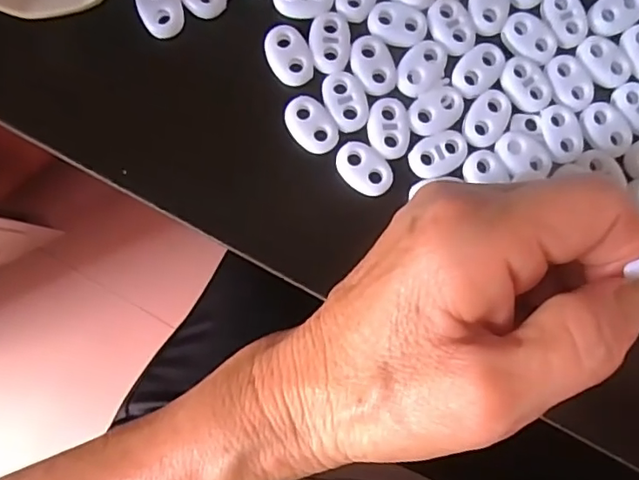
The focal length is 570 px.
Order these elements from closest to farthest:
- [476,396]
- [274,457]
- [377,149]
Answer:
[476,396] → [274,457] → [377,149]

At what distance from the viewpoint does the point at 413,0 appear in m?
0.21

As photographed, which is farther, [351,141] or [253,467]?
[351,141]

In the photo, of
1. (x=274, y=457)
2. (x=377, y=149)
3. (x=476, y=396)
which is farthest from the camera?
(x=377, y=149)

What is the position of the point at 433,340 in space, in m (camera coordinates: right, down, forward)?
(0.029, 0.026, 0.143)

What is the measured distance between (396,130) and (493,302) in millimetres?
93

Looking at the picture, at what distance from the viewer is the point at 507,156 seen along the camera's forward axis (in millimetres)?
215

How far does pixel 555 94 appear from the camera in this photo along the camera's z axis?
0.716 ft

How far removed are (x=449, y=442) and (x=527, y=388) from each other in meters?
0.02

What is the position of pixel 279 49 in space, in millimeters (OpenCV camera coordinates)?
(-15, -71, 216)

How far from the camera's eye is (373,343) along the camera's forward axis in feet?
0.50

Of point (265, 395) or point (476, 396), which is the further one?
point (265, 395)

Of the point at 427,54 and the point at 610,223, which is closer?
the point at 610,223

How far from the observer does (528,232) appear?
0.14 metres

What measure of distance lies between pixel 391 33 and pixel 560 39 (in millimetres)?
66

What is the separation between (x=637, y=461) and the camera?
0.700ft

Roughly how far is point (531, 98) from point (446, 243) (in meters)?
0.10

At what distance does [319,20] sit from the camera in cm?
21.7

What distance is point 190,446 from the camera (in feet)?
0.56

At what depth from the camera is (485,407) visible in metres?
0.14

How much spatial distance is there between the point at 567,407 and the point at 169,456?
0.523 feet

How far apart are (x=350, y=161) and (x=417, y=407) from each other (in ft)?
0.33

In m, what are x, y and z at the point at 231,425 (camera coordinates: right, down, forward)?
(-0.026, 0.055, 0.169)
